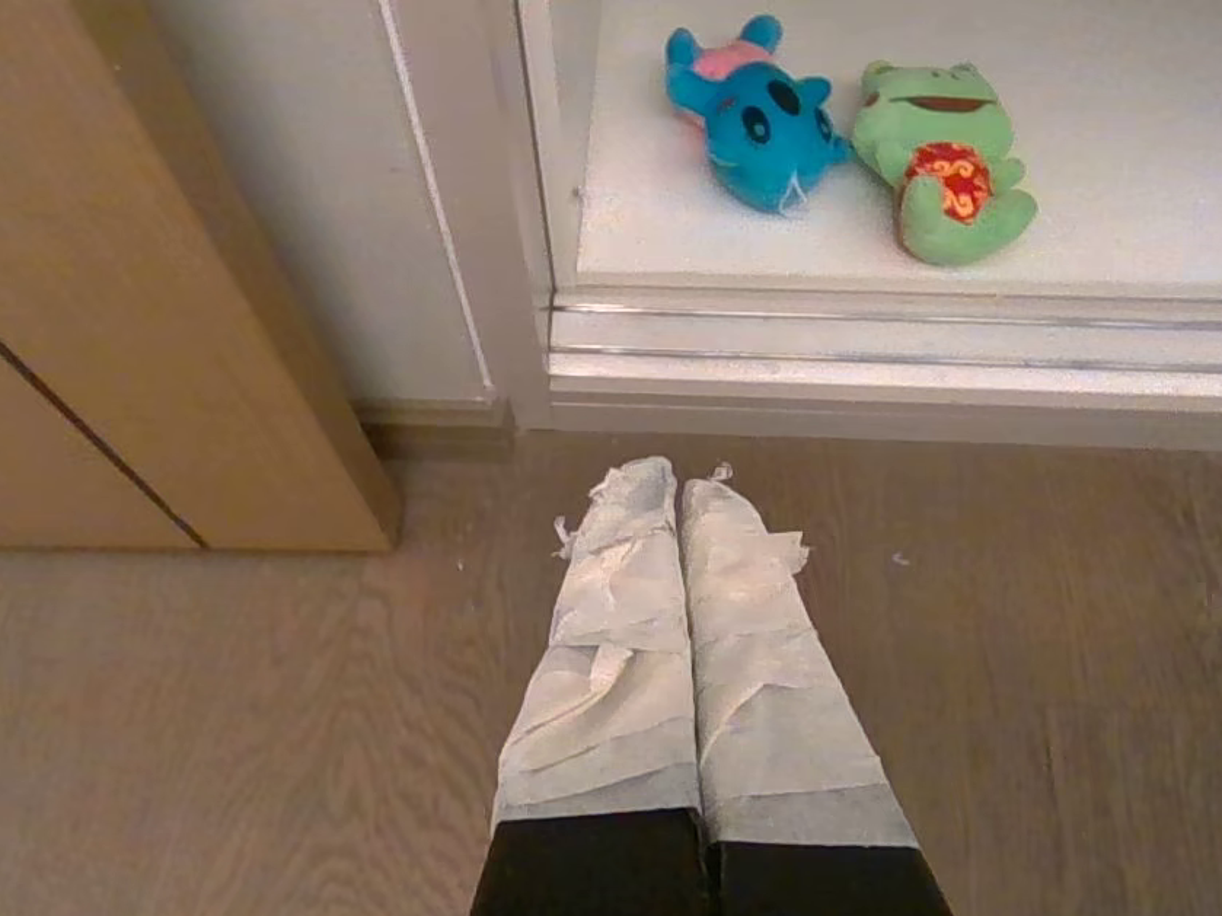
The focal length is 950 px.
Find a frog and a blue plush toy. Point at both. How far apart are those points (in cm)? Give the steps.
Frog: at (929, 136), depth ~ 76.0 cm
Blue plush toy: at (774, 143), depth ~ 76.5 cm
Difference in the image plane ~ 12.5 cm
Depth difference = 76.5 - 76.0 = 0.5 cm
Distance = sqrt(difference in the image plane**2 + depth difference**2) = sqrt(12.5**2 + 0.5**2) = 12.5 cm
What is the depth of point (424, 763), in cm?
73.4
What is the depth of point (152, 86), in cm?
38.7
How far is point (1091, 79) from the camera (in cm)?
86.5
